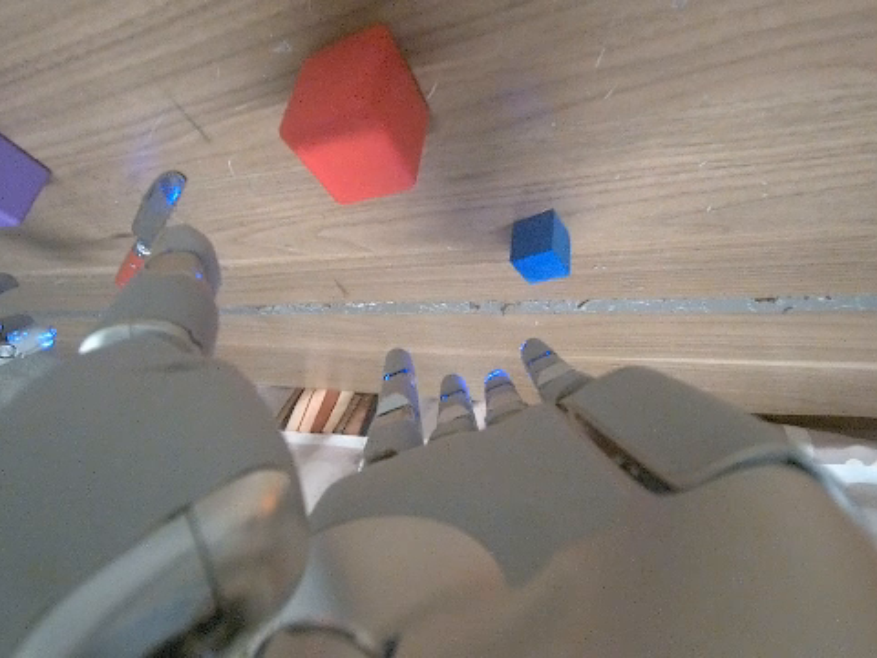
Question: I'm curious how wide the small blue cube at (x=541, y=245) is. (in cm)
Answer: Approx. 3.5 cm

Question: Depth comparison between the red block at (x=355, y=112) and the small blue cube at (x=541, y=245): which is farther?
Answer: The small blue cube

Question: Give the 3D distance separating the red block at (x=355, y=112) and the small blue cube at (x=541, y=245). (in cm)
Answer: Approx. 11.7 cm

